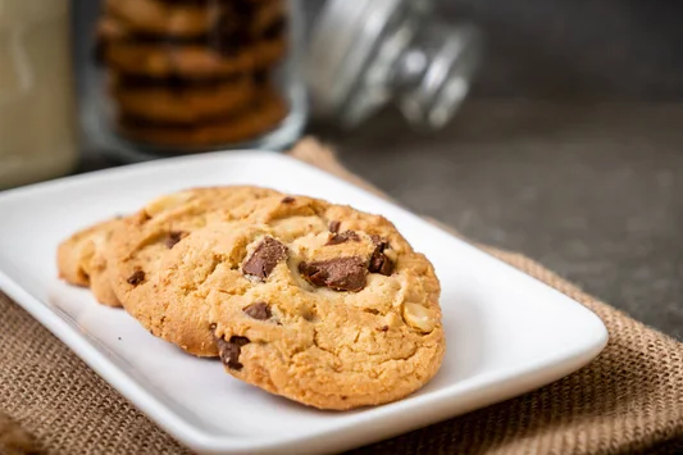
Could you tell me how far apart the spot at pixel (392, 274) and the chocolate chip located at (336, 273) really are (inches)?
approx. 0.7 inches
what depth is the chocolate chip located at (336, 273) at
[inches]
approx. 17.5 inches
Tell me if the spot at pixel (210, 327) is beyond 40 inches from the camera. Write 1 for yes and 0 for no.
0
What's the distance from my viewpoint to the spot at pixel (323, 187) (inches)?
approx. 21.7 inches
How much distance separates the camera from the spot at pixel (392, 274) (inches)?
approx. 17.8 inches
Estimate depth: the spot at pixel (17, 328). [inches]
approx. 19.2 inches
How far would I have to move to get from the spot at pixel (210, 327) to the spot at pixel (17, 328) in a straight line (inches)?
approx. 3.4 inches
